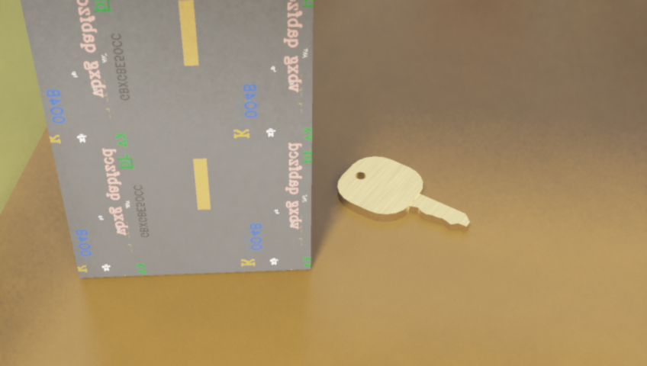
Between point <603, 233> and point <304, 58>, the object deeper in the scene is point <603, 233>.
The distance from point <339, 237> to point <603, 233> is 3.5 inches.
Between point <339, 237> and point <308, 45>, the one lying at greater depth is point <339, 237>.
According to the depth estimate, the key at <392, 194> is 13.8 inches from the camera.
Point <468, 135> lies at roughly 15.0 inches from the camera.
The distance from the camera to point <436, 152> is 14.7 inches.
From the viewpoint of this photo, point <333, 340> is 12.1 inches away.
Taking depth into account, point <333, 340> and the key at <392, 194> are 2.6 inches apart.
